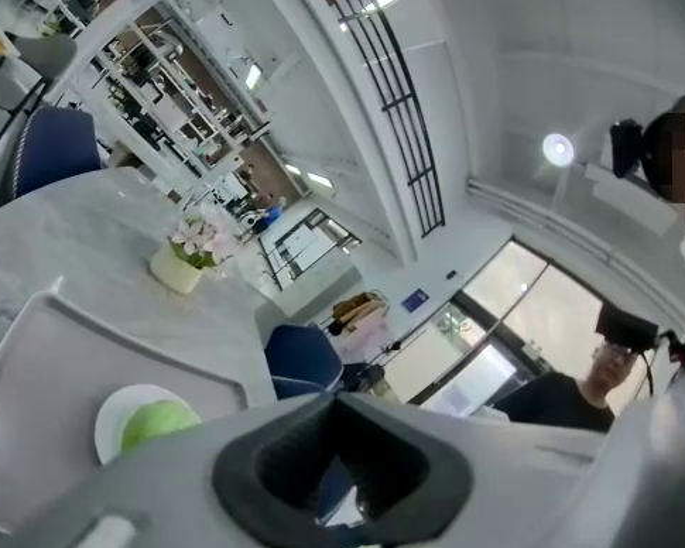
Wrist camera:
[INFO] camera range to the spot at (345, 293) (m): 4.78
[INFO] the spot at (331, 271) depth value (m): 4.70
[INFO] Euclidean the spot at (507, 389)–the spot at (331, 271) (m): 4.05
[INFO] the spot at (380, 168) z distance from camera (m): 3.09
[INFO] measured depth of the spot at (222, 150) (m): 2.25
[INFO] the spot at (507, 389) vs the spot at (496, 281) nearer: spot at (507, 389)
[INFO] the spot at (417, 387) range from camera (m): 3.34
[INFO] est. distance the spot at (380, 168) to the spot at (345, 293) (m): 2.69
